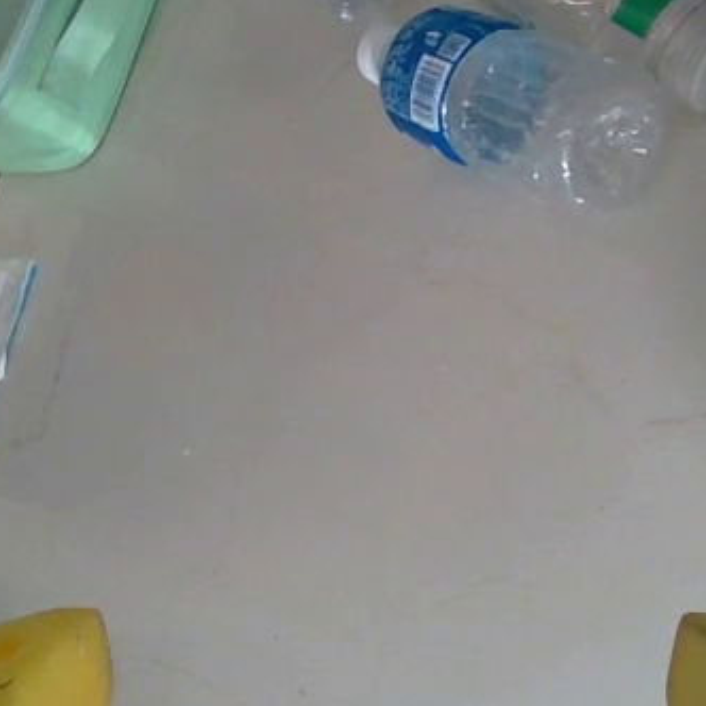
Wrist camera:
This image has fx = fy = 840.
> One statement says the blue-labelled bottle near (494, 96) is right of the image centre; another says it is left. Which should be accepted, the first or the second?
The first
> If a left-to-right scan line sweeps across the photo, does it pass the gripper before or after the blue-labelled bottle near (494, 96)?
Before
